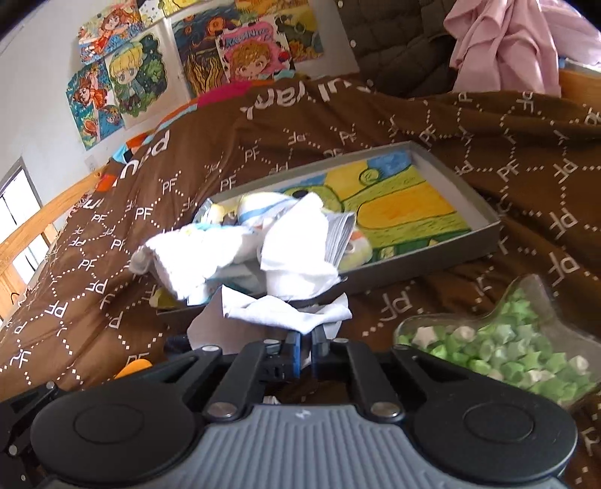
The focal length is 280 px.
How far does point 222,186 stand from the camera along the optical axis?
0.48m

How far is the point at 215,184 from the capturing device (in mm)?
477

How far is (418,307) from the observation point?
0.697 ft

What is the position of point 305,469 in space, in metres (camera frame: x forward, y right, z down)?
(0.040, 0.000, 0.037)

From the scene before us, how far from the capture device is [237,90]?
590 mm

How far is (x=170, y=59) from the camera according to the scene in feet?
2.52

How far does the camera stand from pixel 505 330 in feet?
0.42

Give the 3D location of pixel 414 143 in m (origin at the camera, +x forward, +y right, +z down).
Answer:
(0.388, 0.173, -0.187)

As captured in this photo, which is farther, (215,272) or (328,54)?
(328,54)

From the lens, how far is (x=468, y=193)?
26.1 centimetres

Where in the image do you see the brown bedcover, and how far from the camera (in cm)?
(375, 124), 45.1 cm

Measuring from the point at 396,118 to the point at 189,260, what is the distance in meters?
0.41

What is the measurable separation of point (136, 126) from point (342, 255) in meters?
1.11

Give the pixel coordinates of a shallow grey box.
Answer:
[484,222]

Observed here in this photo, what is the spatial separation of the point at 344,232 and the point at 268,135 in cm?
32.6

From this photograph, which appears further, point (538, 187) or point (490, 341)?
point (538, 187)

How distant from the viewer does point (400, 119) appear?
42.0cm

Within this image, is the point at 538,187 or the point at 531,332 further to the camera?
the point at 538,187

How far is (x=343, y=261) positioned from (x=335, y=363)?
0.18 metres

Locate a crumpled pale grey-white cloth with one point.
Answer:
(285, 312)
